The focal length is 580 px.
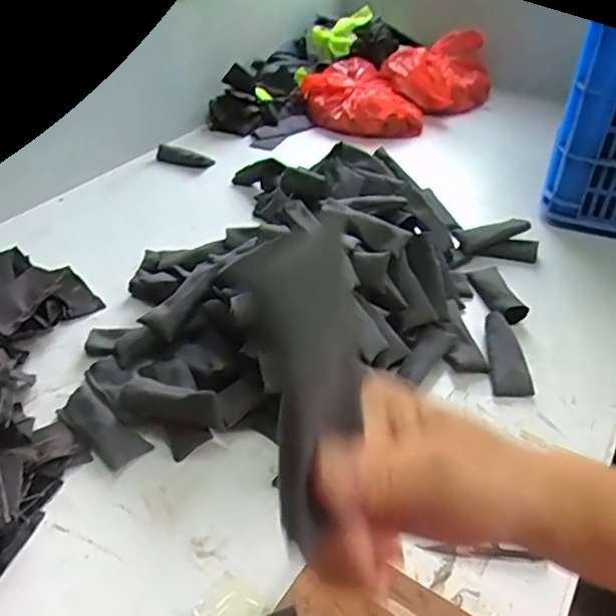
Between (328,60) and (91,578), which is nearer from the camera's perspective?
(91,578)

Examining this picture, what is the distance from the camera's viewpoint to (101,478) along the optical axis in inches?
20.81

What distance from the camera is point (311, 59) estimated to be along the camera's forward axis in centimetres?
130.6

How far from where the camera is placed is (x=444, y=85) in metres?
1.114

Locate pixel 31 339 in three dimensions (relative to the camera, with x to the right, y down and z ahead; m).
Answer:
(-0.321, 0.037, 0.672)

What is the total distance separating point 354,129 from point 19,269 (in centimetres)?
65.6

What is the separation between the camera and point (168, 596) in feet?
1.451

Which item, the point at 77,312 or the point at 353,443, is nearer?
the point at 353,443

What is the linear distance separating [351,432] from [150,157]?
37.48 inches

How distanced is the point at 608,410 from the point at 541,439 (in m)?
0.091

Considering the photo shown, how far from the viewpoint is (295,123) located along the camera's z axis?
46.63 inches

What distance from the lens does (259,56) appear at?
4.035 feet

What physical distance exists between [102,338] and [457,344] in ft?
1.304

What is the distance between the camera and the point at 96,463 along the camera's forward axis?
0.538 meters

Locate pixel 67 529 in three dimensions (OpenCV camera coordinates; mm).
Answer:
(-203, 187, 489)

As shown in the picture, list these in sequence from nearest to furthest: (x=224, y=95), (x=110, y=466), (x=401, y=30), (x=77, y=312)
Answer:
1. (x=110, y=466)
2. (x=77, y=312)
3. (x=224, y=95)
4. (x=401, y=30)

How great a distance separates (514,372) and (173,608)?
39.9cm

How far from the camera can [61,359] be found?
65.3 cm

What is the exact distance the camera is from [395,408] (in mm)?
216

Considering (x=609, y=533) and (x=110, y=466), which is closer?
(x=609, y=533)

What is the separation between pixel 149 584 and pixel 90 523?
8.3cm

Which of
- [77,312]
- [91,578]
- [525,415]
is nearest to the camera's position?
[91,578]

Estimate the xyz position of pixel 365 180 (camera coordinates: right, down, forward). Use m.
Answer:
(0.076, -0.168, 0.760)
